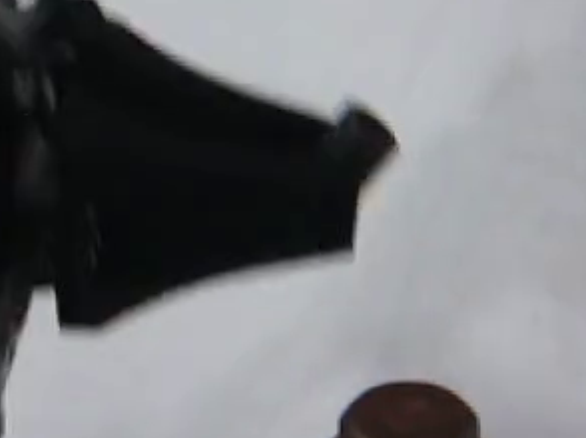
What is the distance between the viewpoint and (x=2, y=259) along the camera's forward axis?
224mm

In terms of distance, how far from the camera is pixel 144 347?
476mm

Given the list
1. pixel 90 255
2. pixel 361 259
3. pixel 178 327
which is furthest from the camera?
pixel 178 327

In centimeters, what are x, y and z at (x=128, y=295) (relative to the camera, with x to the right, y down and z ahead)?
(-3.8, 1.8, 23.2)

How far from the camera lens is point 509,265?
14.38 inches

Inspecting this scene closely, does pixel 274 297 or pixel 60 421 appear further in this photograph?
pixel 60 421

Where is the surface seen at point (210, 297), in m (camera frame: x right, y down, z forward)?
(-0.038, 0.037, 0.462)

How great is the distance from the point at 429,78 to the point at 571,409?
16.7 centimetres

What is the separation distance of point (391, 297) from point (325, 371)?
41mm

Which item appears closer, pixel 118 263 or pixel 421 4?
pixel 118 263

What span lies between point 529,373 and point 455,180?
0.092 m

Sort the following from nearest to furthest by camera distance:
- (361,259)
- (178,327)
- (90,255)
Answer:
(90,255)
(361,259)
(178,327)

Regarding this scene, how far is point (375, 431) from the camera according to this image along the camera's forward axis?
0.302 ft

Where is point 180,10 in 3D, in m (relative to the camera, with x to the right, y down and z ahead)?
(-0.062, -0.117, 0.569)

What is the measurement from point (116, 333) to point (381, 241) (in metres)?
0.157

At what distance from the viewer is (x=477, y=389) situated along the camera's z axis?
1.159 ft

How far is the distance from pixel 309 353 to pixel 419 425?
320 millimetres

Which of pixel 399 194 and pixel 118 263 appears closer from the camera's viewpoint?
pixel 118 263

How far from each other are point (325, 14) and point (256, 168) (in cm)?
28.4

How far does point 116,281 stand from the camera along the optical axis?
23.0 centimetres

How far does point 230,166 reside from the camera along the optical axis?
0.219 meters

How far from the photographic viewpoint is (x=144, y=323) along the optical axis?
1.587 feet

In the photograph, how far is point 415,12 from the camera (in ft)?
1.476
